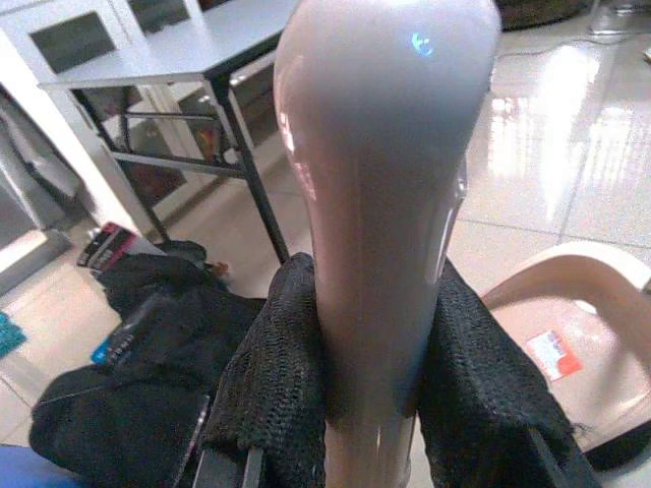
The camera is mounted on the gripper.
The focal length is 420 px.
Q: What's the distance from my viewpoint to the spot at pixel x=134, y=291? Measure in cm.
A: 94.0 cm
Q: Need depth of the spot at pixel x=338, y=342 from the camera. Measure in cm.
A: 6.6 cm
Q: what depth is the spot at pixel x=614, y=278 at
Measure in cm.
A: 53.0 cm
